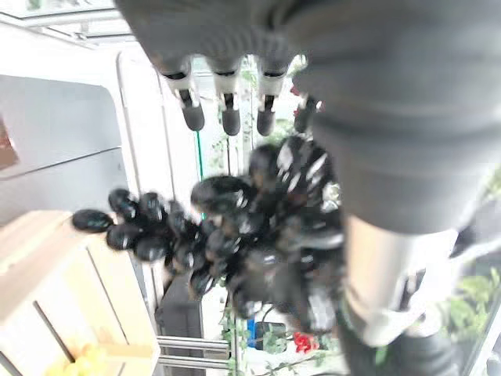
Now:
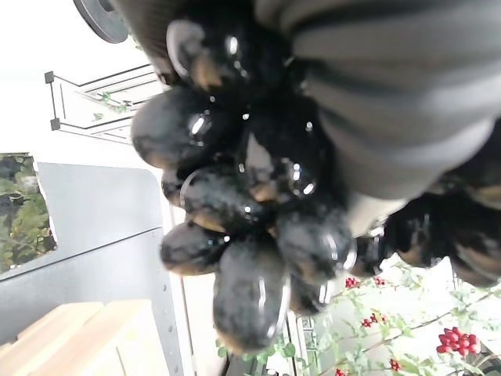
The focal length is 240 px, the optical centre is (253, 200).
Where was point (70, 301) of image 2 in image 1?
[37, 209]
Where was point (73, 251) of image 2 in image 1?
[36, 165]
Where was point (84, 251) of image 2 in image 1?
[46, 165]
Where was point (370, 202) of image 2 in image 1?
moved
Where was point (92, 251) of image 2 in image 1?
[54, 166]
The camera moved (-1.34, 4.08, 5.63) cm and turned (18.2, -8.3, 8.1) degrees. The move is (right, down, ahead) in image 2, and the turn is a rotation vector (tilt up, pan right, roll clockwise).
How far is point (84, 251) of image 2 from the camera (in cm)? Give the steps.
Match in image 1: (46, 165)
Lens distortion: small
Without the rotation = (46, 165) rotated by (-18.2, 8.3, -8.1) degrees = (99, 266)
Parallax in x = 99 − 84 = 15 px
Pixels from centre = 99 − 253 = -154 px
Depth = (focal length × move right − pixels from centre × move ahead) ÷ parallax = (240 × (-1.34) − (-154) × 5.63) ÷ 15 = (-321.6 − (-867.02)) ÷ 15 = 545.42 ÷ 15 = 36.4 cm
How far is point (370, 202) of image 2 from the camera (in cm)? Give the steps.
Match in image 1: it moved, so can't triangulate
Depth ≈ 6.8 cm
